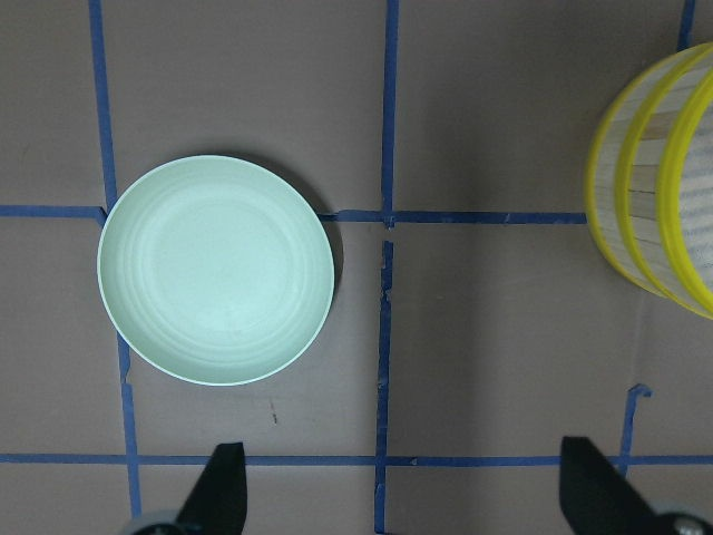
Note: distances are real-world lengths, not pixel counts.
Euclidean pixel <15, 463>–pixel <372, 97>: 48.9 centimeters
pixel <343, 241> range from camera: 46.5 centimeters
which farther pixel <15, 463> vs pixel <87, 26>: Pixel <15, 463>
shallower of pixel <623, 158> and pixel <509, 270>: Pixel <623, 158>
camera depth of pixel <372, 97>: 43.9 centimeters
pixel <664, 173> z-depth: 33.5 centimeters
